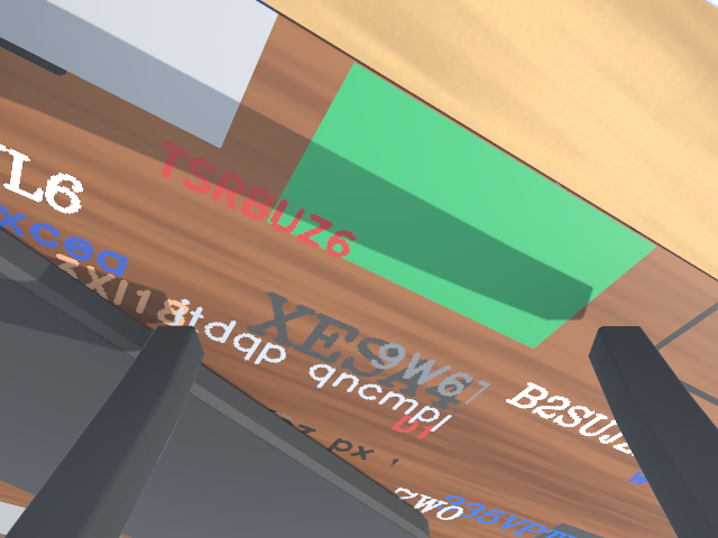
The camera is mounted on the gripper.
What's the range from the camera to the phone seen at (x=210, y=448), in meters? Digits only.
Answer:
0.122
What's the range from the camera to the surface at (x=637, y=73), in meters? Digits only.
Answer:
0.072
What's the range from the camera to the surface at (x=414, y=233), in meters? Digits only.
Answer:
0.090
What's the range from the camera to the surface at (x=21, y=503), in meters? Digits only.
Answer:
0.163
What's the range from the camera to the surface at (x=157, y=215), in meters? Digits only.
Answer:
0.090
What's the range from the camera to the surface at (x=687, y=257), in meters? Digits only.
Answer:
0.092
